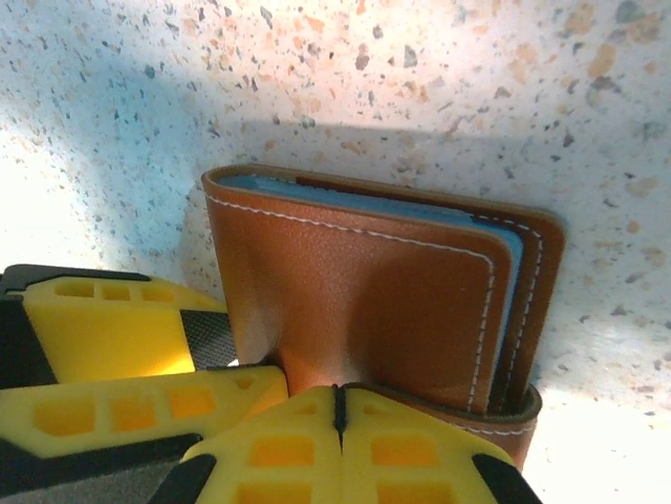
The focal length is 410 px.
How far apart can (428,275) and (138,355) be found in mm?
94

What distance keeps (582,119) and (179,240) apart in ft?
0.382

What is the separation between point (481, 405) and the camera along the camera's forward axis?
3.32 inches

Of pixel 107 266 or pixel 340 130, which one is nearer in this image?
pixel 340 130

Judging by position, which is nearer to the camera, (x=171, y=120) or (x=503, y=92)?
(x=503, y=92)

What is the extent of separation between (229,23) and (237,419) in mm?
87

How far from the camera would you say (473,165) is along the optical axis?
7.8 centimetres

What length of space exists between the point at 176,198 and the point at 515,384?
0.349 feet

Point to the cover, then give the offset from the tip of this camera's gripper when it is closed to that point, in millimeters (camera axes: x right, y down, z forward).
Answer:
(356, 305), offset (3, -24, -6)

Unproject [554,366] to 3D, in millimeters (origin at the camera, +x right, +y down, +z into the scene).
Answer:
(47, 24, 89)

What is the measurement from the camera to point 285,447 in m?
0.070

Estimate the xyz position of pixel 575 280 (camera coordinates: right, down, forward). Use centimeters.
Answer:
(4.6, 0.5, 7.8)

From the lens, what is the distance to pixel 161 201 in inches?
5.15

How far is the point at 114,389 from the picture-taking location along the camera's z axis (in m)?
0.084

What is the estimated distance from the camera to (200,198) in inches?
4.77

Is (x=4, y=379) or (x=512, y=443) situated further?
(x=4, y=379)

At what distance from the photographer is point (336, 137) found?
90mm

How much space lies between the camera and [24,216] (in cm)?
18.6
